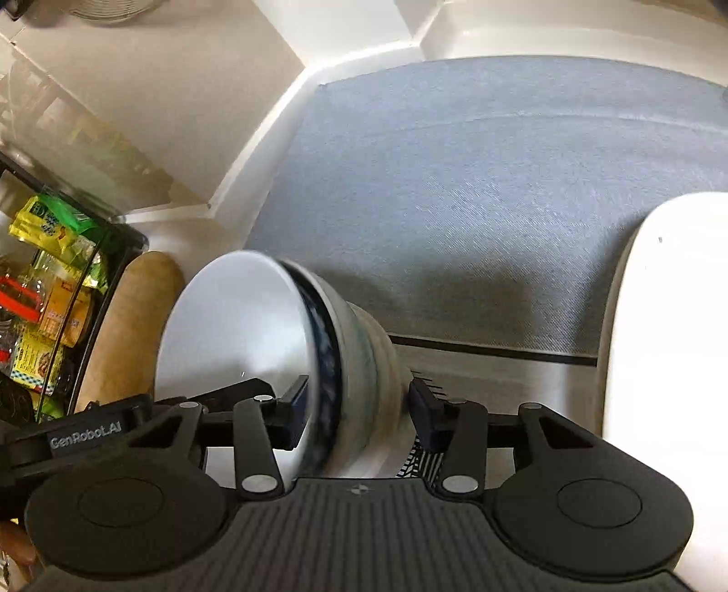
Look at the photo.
The big grey mat seen at column 477, row 205 lies at roughly 8.8 inches from the camera.
Measured from the camera, pixel column 567, row 275 is 6.9 inches away.
The distance between the lens and pixel column 216, row 73 is 10.3 inches.
From the look of it, pixel column 350, row 198 is 11.1 inches from the camera.
The camera sees pixel column 287, row 377 at a depth of 6.8 inches.
The estimated depth of pixel column 199, row 104 from the camera is 10.2 inches.
